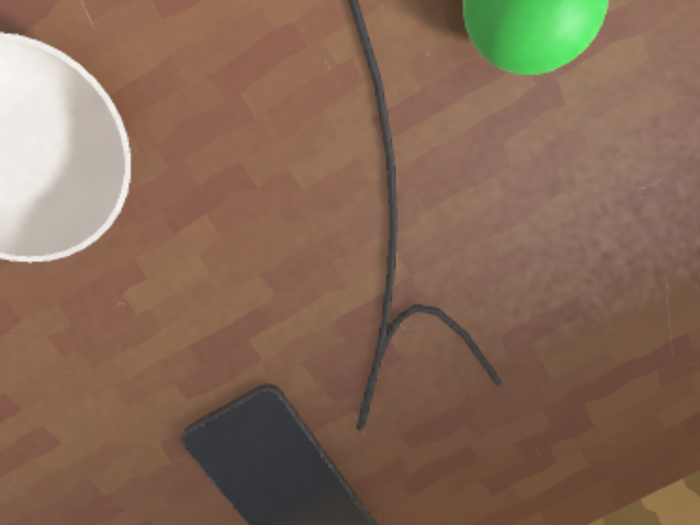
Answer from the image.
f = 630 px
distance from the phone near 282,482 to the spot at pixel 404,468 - 0.083 m
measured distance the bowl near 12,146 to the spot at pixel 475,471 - 0.351 m
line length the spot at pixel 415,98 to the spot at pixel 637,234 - 0.162 m
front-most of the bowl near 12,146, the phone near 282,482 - the bowl
